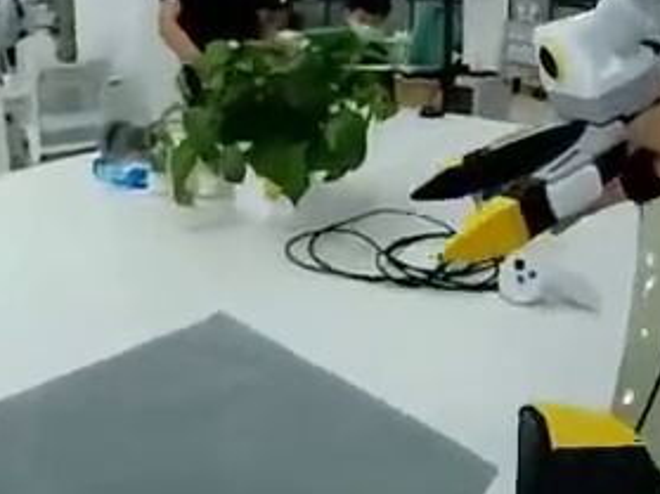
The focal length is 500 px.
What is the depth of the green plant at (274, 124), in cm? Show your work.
True span: about 22.8 cm
Edge pixels: (266, 40), (282, 193)
Span in the image = sqrt((282 - 266)^2 + (193 - 40)^2) = 154 px
Depth = focal length * true span / span in the image = 500 * 22.8 / 154 = 74.0 cm
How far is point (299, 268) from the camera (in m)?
0.649
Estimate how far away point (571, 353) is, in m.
0.439
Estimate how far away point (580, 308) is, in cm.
51.5
